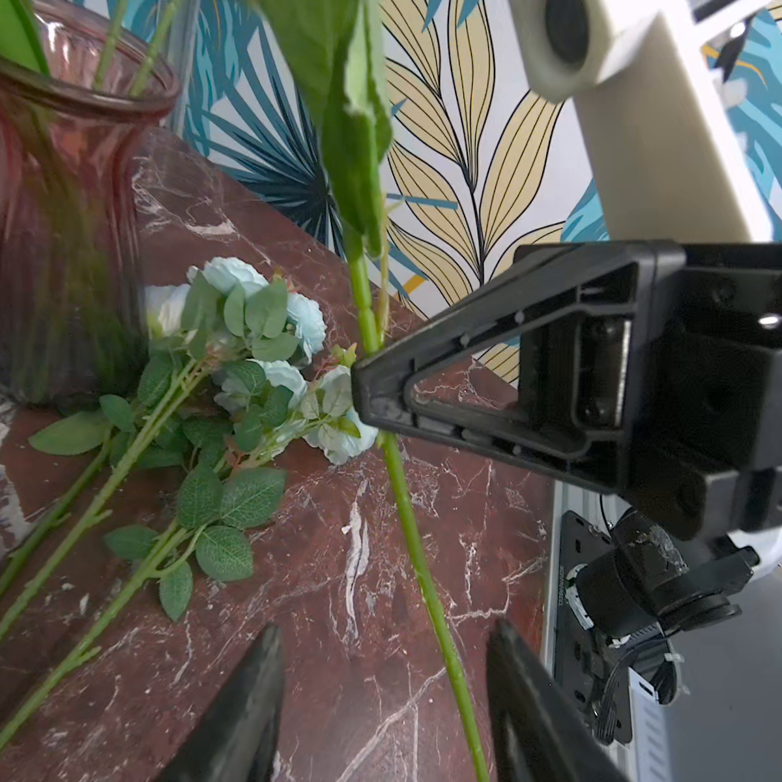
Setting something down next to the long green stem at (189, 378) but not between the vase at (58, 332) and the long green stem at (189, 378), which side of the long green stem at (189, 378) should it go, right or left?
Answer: right
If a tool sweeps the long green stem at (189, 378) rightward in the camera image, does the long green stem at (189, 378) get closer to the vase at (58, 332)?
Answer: no
